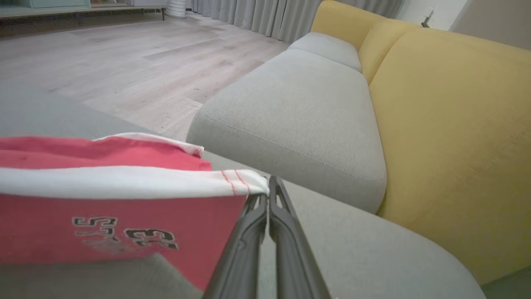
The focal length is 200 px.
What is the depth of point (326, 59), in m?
1.219
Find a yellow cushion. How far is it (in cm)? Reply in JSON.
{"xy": [450, 84], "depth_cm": 48.3}
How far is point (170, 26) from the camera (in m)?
2.304
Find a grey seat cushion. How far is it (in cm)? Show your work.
Location: (288, 121)
Edge pixels: (225, 88), (381, 147)
Size in pixels = sqrt((381 - 225)^2 + (147 - 88)^2) = 167 px
Physical size ≈ 50.8 cm
Depth = focal length * physical size / size in pixels = 200 * 50.8 / 167 = 60.8 cm
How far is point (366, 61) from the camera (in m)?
1.480
